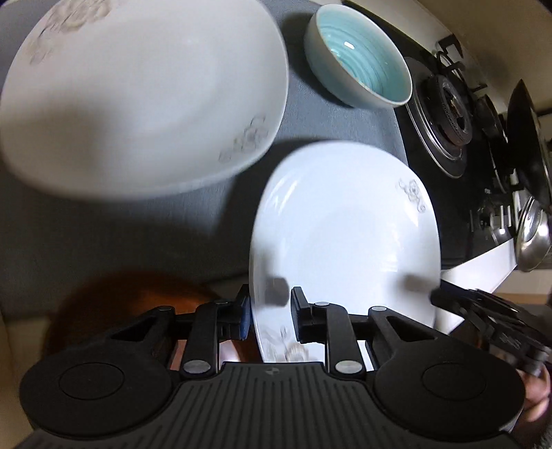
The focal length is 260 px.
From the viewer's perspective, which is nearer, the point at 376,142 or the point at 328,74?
the point at 328,74

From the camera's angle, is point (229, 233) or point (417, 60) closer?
point (229, 233)

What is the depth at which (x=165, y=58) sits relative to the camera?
128 millimetres

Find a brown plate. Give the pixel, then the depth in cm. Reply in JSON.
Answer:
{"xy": [131, 304], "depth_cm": 12.0}

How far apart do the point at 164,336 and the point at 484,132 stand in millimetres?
686

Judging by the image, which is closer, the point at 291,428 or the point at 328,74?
the point at 291,428

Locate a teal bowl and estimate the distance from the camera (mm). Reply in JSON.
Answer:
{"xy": [358, 58], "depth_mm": 205}

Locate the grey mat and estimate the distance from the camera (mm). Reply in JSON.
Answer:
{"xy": [103, 224], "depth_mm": 117}

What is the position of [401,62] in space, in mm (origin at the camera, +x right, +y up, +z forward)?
(131, 173, 198)

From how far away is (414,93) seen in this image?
263 millimetres

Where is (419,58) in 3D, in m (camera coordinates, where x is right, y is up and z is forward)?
(0.238, 0.282, 0.301)

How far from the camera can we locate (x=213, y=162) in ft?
0.421

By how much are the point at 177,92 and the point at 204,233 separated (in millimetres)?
88

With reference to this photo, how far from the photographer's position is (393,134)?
0.229m

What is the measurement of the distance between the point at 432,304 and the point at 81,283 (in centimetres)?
27.2

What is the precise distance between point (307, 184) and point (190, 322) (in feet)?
0.384

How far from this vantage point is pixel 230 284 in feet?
0.481

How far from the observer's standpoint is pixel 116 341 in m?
0.064

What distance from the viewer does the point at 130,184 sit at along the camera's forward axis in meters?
0.109

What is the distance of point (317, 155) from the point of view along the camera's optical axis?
0.171 m
